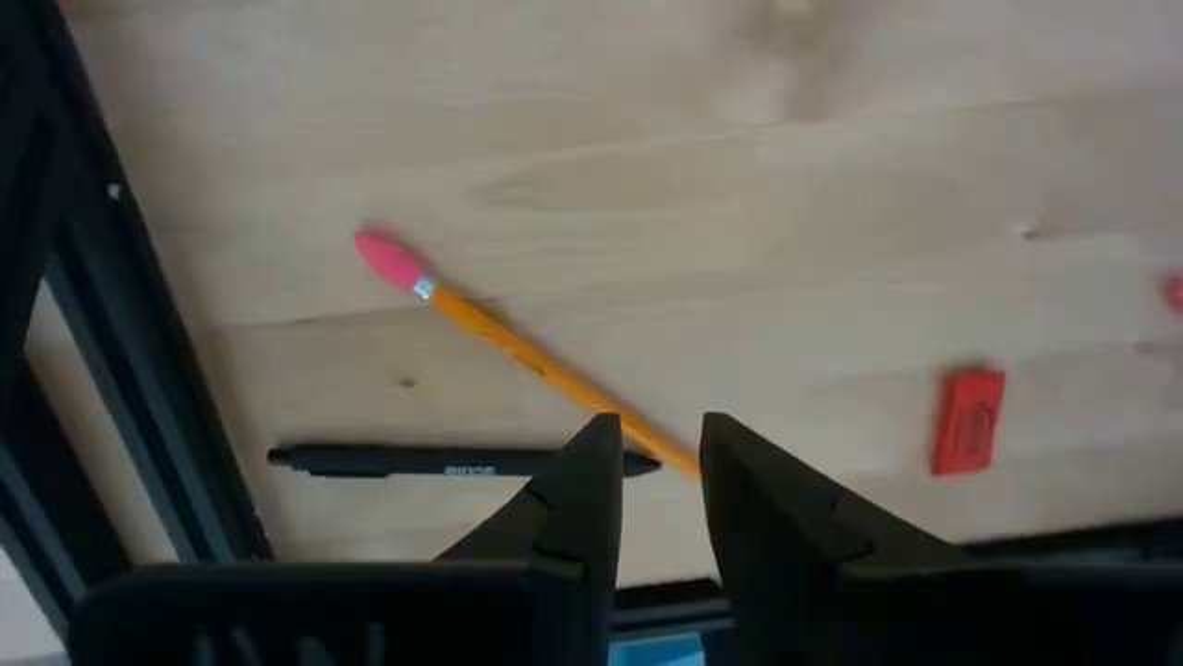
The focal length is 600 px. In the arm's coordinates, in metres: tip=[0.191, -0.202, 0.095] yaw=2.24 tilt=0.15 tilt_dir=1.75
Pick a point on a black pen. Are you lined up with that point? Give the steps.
Black pen: at (444, 459)
Where the gripper would land: (588, 270)
Offset right in the image ≈ -0.055 m
Offset up in the image ≈ -0.070 m
Image right, in the arm's axes = (cos(yaw), sin(yaw)) = (cos(2.24), sin(2.24)) = (-0.620, 0.784)
Image up, in the arm's axes = (-sin(yaw), cos(yaw)) = (-0.784, -0.620)
Move = offset right · image right + offset up · image up = -0.055 · (-0.620, 0.784) + (-0.070) · (-0.784, -0.620) = (0.089, 0.000) m
New position = tip + move = (0.191, -0.202) + (0.089, 0.000) = (0.280, -0.202) m
Length of the move = √(0.089² + 0.000²) = 0.089 m
Lined up (within 0.02 m)? 0.089 ≥ 0.02, so no
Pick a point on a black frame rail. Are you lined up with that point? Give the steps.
Black frame rail: at (111, 370)
Where the gripper would land: (588, 270)
Offset right in the image ≈ -0.151 m
Offset up in the image ≈ -0.021 m
Image right, in the arm's axes = (cos(yaw), sin(yaw)) = (cos(2.24), sin(2.24)) = (-0.620, 0.784)
Image up, in the arm's axes = (-sin(yaw), cos(yaw)) = (-0.784, -0.620)
Move = offset right · image right + offset up · image up = -0.151 · (-0.620, 0.784) + (-0.021) · (-0.784, -0.620) = (0.110, -0.105) m
New position = tip + move = (0.191, -0.202) + (0.110, -0.105) = (0.301, -0.307) m
Length of the move = √(0.110² + (-0.105)²) = 0.152 m
Lined up (within 0.02 m)? 0.152 ≥ 0.02, so no
